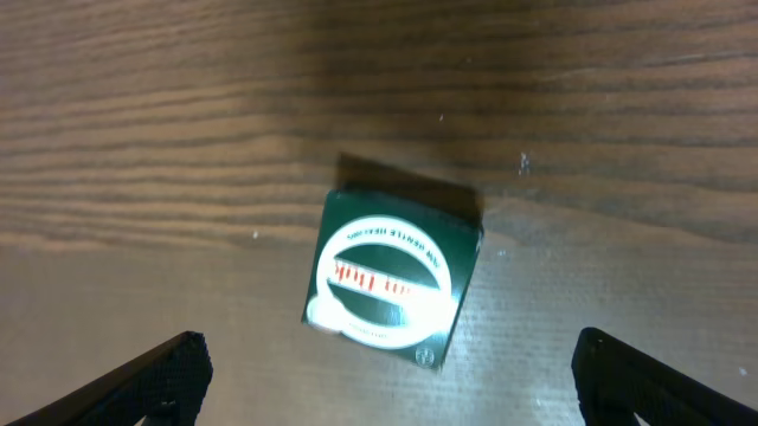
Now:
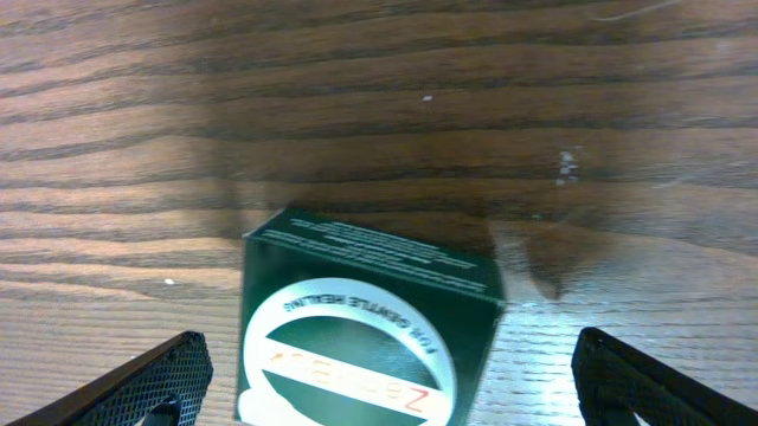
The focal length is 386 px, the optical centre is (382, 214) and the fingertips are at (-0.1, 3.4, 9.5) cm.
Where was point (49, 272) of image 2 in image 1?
[167, 228]
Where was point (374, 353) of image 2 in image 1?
[402, 267]
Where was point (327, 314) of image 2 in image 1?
[374, 241]
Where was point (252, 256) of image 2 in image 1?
[328, 206]
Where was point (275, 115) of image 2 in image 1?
[344, 125]
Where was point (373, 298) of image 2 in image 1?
[404, 230]
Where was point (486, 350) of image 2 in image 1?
[472, 267]
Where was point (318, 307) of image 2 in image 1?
[369, 236]
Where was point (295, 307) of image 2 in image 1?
[355, 236]
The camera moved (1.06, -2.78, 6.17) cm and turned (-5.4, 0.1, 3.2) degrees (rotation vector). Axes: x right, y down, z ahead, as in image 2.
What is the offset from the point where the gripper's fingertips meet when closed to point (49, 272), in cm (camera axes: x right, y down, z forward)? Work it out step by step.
In image 1: (167, 228)
Lens distortion: small
Corrected for the turn = (167, 228) rotated by (5.4, -0.1, -3.2) degrees = (166, 204)
Parallax in x = 166 - 49 = 117 px
Pixels from centre = 166 - 382 = -216 px
Depth = (focal length · move right - pixels from centre · move ahead) / parallax = (386 · 1.06 - (-216) · 6.17) / 117 = (409.16 - (-1332.72)) / 117 = 1741.88 / 117 = 14.9 cm
Right of the camera ≈ -13.1 cm
Down from the camera ≈ 2.3 cm
Offset = (right, down, depth) - fingertips = (-13.1, 2.3, 14.9) - (-0.1, 3.4, 9.5) = (-13.0, -1.1, 5.4) cm
Between the fingers? no
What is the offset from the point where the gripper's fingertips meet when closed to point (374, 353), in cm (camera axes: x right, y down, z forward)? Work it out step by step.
In image 1: (402, 267)
Lens distortion: small
Corrected for the turn = (402, 267) rotated by (5.4, -0.1, -3.2) degrees = (403, 229)
Parallax in y = 229 - 353 = -124 px
Pixels from centre = 229 - 214 = 15 px
Depth = (focal length · move down - pixels from centre · move ahead) / parallax = (386 · (-2.78) - 15 · 6.17) / (-124) = (-1073.08 - 92.55) / (-124) = -1165.63 / (-124) = 9.4 cm
Right of the camera = (x - centre x) · depth / focal length = (374 - 382) · 9.4 / 386 = -0.2 cm
Down from the camera = (y - centre y) · depth / focal length = (353 - 214) · 9.4 / 386 = 3.4 cm
Offset = (right, down, depth) - fingertips = (-0.2, 3.4, 9.4) - (-0.1, 3.4, 9.5) = (-0.1, 0.0, -0.1) cm
Between the fingers? yes
